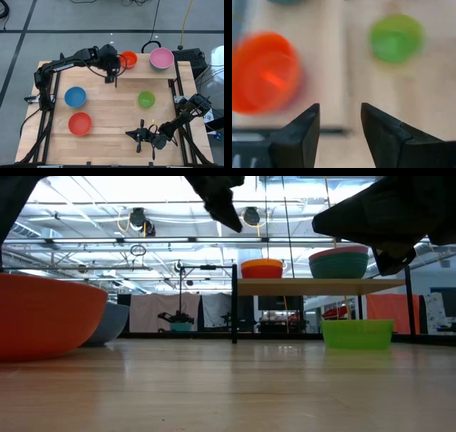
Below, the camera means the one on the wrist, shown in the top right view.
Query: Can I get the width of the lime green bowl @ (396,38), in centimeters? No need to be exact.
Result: 11 centimeters
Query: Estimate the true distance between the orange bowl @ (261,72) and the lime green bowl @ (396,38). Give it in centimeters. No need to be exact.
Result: 33 centimeters
